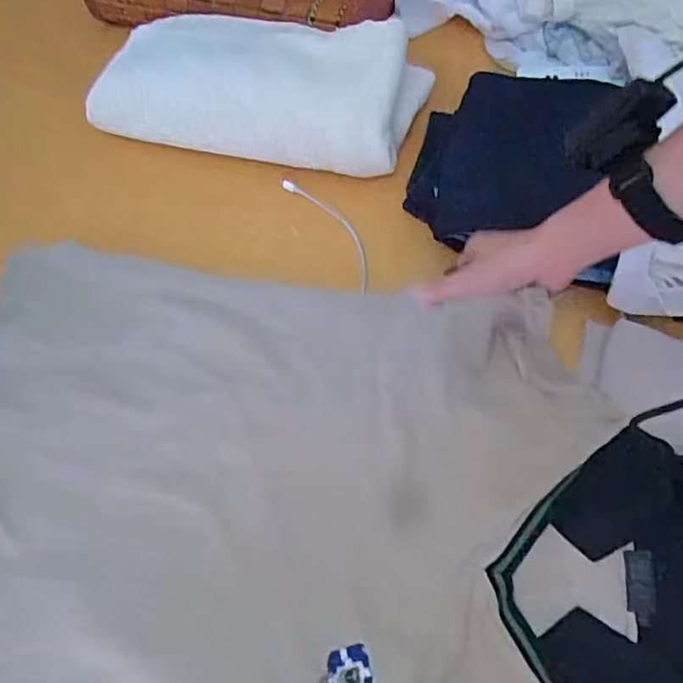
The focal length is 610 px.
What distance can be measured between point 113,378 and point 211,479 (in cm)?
13.9

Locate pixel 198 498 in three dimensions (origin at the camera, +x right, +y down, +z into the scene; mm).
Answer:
(-114, 124, 516)

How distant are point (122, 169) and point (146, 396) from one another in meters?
0.25

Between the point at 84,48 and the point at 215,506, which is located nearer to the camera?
the point at 215,506

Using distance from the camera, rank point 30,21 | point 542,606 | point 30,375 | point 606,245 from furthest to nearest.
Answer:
point 30,21 → point 30,375 → point 542,606 → point 606,245

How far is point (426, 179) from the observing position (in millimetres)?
595

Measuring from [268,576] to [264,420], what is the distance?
12.5 cm

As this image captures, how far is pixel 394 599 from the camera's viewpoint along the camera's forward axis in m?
0.47

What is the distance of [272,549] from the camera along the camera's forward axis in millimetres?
492

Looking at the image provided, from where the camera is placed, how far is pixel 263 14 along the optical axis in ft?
2.32

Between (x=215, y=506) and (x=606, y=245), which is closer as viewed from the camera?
(x=606, y=245)

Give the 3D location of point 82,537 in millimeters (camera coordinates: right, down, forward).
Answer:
(-203, 153, 517)

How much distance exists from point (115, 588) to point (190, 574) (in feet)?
0.19

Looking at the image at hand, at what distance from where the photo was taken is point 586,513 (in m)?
0.45

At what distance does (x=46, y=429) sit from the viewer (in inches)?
21.77

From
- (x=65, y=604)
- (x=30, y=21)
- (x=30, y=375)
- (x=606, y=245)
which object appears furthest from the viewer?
(x=30, y=21)

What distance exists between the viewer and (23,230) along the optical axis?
0.65 meters

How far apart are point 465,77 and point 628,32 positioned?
192 millimetres

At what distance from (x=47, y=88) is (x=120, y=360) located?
42.1 cm

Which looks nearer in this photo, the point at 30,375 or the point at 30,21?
the point at 30,375

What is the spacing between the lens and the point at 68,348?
58.5 centimetres

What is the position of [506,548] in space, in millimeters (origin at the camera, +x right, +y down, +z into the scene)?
(127, 156, 474)

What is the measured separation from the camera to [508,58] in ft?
2.31
